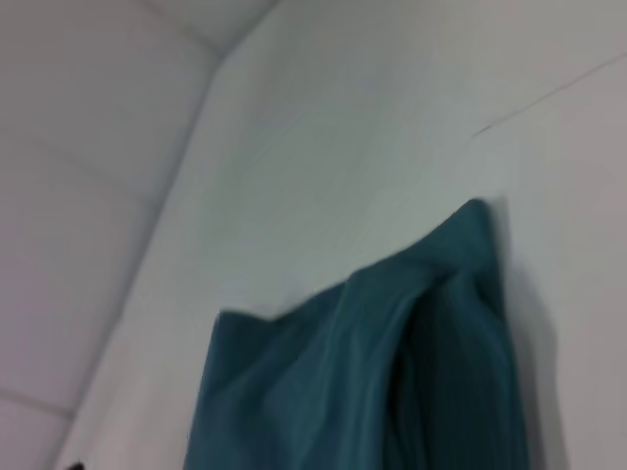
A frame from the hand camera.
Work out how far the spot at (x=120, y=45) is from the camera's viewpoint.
~42.3 in
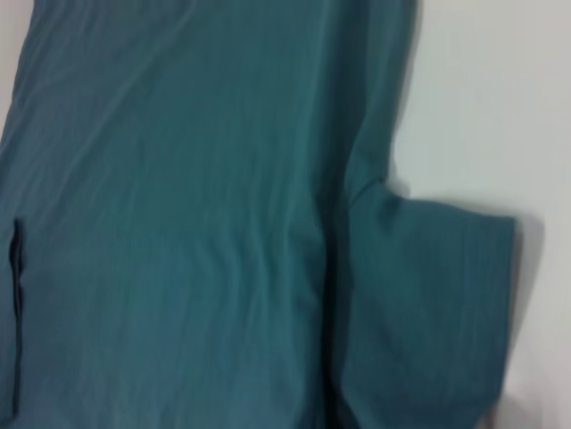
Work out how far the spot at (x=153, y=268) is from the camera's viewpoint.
~14.9 in
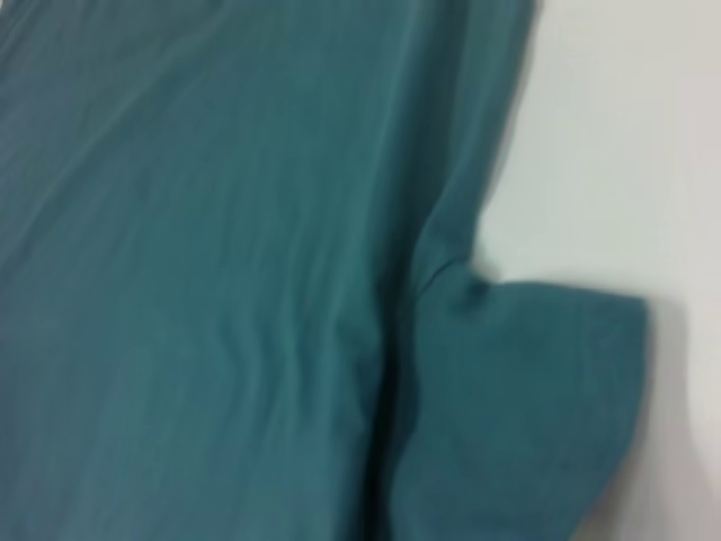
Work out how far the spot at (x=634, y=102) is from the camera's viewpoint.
~10.2 in
